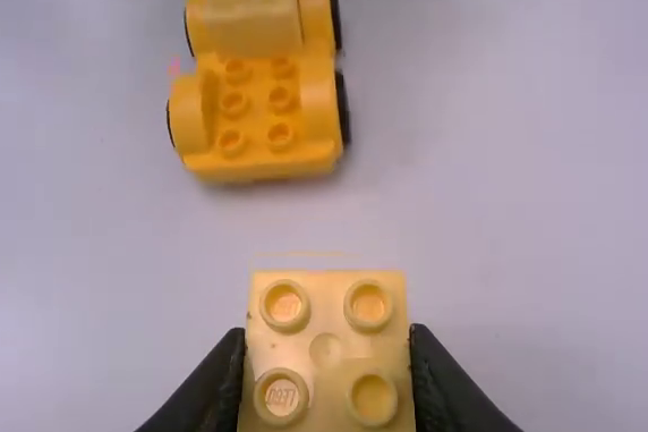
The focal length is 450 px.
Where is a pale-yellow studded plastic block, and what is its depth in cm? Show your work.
Pixel: (326, 392)
Opposite edges: (245, 363), (409, 363)
Size in the image = 409 − 245 = 164 px
Actual size ≈ 3.1 cm
Distance = focal length × actual size / size in the image = 450 × 3.1 / 164 = 8.5 cm
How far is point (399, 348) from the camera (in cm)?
8.5
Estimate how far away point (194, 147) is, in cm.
14.6
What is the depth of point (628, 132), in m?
0.155
